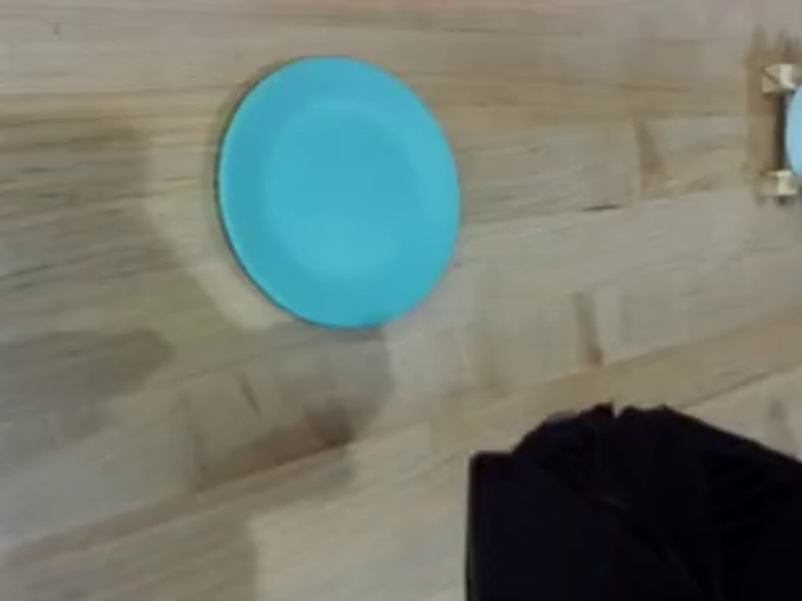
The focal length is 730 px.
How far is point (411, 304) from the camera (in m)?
0.340
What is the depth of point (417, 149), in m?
0.338
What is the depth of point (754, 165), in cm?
49.1
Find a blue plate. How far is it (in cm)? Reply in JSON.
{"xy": [336, 161], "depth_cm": 31.8}
